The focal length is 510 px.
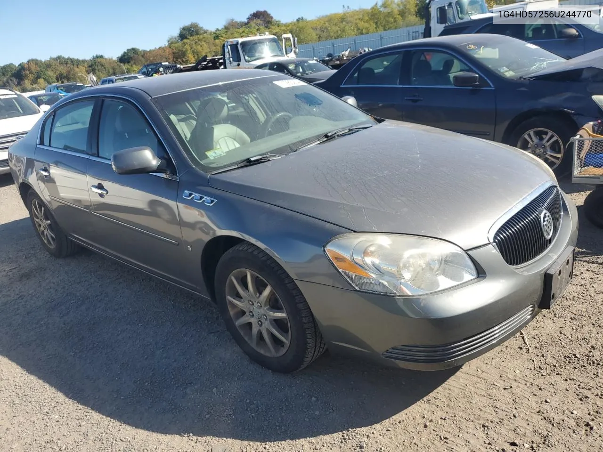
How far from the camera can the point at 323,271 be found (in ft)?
7.88

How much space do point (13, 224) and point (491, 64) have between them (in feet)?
20.7

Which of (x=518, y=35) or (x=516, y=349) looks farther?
(x=518, y=35)

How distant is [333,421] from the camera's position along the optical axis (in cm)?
254

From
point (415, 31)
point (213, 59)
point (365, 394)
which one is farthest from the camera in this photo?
point (415, 31)

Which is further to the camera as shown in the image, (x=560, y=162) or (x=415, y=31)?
(x=415, y=31)

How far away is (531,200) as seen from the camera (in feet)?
8.79

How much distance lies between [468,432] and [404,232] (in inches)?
37.5

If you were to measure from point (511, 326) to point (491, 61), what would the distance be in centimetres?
447

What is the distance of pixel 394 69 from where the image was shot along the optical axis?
21.7ft

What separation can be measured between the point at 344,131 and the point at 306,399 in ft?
6.16

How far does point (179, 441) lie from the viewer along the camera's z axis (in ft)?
8.42

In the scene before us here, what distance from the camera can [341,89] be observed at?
720cm

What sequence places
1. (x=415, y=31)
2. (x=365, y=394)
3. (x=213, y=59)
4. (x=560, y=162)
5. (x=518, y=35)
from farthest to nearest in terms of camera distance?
(x=415, y=31), (x=213, y=59), (x=518, y=35), (x=560, y=162), (x=365, y=394)

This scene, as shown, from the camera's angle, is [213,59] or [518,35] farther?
[213,59]

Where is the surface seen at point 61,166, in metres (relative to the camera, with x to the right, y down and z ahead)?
(-2.00, -0.49, 4.31)

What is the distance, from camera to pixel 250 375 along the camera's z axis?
9.75 feet

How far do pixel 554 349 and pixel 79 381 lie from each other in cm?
280

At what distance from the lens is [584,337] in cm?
288

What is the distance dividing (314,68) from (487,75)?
9.52 metres

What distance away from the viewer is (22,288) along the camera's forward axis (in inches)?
184

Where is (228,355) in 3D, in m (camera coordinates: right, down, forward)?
(-0.46, 0.81, 3.21)

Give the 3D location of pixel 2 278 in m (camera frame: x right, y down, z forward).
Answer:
(-2.90, 0.51, 4.98)
